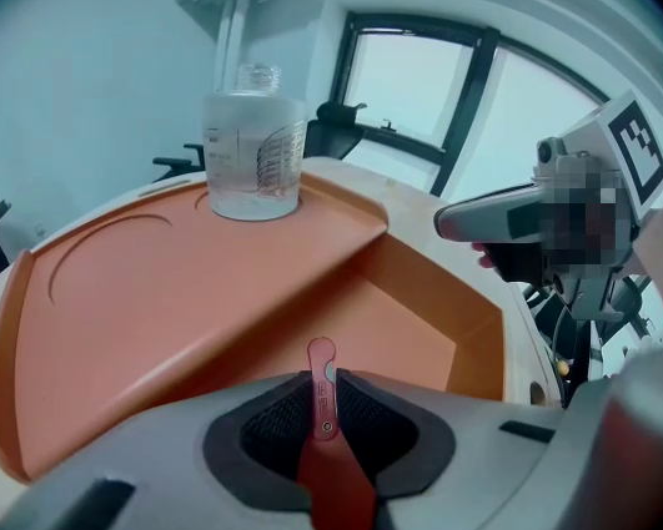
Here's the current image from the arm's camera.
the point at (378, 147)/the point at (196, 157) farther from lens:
the point at (196, 157)
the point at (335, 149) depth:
90.3 cm
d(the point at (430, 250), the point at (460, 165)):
109.7 cm
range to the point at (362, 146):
125.3 cm
